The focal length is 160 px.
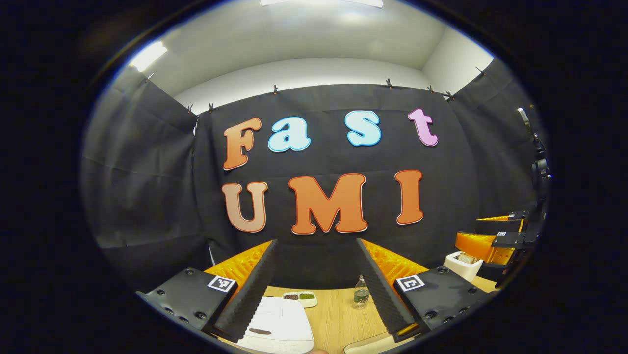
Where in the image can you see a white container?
[463, 264]

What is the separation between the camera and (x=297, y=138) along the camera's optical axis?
30.06 inches

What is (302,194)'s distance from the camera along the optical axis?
0.704m

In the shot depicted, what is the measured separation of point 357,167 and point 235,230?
77.4 cm

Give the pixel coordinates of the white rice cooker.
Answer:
(279,319)

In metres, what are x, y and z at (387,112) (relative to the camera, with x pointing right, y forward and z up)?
(0.393, 0.689, 0.398)

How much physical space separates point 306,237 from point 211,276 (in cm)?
66.7

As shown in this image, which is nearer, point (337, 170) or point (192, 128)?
point (337, 170)

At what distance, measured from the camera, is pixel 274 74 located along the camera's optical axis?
99.4 centimetres

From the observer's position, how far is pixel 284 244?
2.314 feet

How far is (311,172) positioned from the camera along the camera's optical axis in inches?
28.21

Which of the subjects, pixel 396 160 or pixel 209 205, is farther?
pixel 209 205

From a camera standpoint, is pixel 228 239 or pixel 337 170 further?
pixel 228 239

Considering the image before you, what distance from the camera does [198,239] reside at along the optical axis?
727mm

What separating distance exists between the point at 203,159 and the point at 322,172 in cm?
81.0

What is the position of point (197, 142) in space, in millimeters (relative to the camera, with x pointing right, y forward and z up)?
(-837, 883, 298)

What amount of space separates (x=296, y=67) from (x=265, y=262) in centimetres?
146.1

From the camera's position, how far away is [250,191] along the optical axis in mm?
770

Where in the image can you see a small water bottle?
[361, 292]

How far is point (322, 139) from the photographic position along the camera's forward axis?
73.2 centimetres
